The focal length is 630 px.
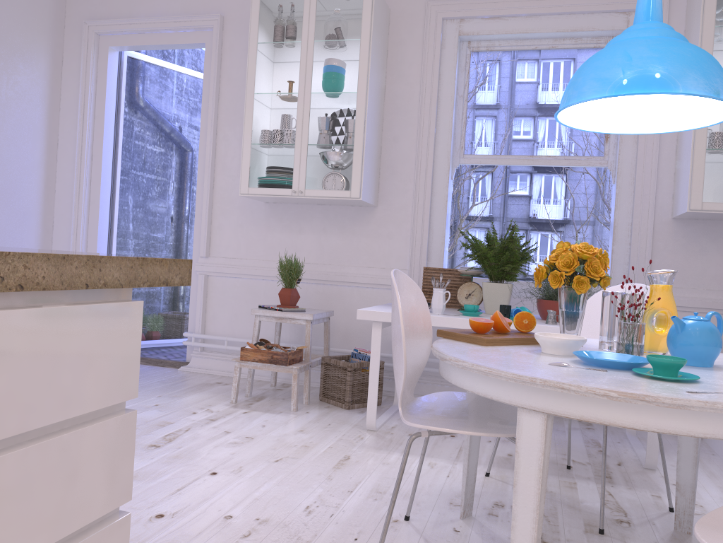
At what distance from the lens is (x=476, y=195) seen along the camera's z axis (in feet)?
24.0

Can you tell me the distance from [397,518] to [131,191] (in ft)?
12.8

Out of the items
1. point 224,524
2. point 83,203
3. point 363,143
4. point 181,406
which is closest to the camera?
point 224,524

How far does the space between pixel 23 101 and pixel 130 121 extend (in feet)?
2.61

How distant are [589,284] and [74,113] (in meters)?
4.31

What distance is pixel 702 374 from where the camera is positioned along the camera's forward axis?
5.20 ft

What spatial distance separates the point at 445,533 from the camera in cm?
203

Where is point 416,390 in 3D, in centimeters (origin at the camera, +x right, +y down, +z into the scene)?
(36, 78, 408)

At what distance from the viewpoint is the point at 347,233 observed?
424cm

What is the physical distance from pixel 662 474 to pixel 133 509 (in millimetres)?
2218

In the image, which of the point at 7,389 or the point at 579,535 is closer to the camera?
the point at 7,389

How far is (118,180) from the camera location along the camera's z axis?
5.02 m

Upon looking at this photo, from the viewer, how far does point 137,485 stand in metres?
2.27

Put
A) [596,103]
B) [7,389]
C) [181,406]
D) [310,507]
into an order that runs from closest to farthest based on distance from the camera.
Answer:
1. [7,389]
2. [310,507]
3. [596,103]
4. [181,406]

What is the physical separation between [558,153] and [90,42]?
3.56 metres

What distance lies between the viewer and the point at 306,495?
7.47 ft

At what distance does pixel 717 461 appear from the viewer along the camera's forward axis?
3061 mm

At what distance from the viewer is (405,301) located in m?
1.94

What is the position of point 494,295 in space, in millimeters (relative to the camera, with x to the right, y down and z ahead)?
(722, 132, 3397)

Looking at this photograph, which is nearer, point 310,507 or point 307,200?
point 310,507

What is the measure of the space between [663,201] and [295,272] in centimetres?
223

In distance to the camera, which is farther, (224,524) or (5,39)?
(5,39)

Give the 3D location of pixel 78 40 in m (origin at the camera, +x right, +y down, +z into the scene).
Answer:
(-2.18, -1.78, 4.83)
